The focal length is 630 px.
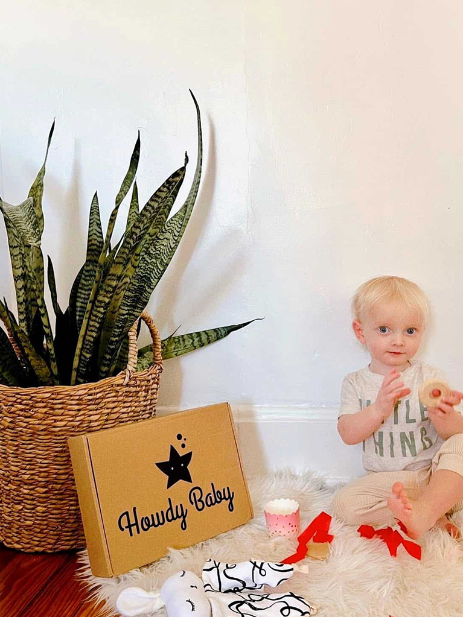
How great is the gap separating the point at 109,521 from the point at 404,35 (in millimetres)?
1359

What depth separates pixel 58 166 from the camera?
5.74ft

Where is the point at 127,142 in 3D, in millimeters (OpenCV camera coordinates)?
(-283, -452, 1727)

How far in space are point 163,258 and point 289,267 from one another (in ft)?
1.29

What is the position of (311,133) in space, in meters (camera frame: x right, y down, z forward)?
(0.21, -0.46, 1.66)

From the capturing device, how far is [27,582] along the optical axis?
125 cm

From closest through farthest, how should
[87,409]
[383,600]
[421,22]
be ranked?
[383,600]
[87,409]
[421,22]

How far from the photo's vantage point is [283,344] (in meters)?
1.73

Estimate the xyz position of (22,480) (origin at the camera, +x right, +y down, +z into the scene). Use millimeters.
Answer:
(-448, 369, 1338)

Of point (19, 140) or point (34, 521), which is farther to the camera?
point (19, 140)

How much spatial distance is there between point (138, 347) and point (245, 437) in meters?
0.39

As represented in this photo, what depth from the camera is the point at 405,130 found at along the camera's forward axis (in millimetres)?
1631

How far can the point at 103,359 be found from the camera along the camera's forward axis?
143 centimetres

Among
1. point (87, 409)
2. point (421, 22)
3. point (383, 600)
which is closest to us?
point (383, 600)

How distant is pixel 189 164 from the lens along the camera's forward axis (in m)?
1.71

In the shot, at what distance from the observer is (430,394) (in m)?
1.44

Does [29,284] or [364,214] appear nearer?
[29,284]

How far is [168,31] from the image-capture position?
1.68 metres

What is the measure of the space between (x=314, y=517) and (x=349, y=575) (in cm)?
29

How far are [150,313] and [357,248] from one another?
597 mm

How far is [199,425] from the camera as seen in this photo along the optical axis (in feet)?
4.65

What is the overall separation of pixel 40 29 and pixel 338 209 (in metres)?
0.94

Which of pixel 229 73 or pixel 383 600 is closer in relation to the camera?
pixel 383 600
